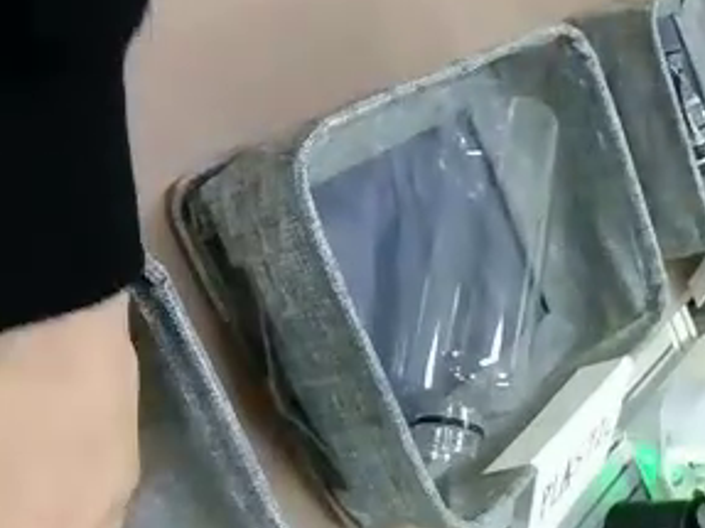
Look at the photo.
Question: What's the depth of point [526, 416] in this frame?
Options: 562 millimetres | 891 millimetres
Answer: 562 millimetres

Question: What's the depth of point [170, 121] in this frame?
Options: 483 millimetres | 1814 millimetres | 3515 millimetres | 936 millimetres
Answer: 483 millimetres

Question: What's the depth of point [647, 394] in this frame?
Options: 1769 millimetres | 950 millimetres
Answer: 950 millimetres

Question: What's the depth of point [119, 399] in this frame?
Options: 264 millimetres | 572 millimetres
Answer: 264 millimetres

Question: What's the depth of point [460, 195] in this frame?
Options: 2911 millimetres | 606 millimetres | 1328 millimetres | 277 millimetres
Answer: 606 millimetres

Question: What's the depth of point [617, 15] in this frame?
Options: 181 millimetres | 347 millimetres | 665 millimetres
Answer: 665 millimetres

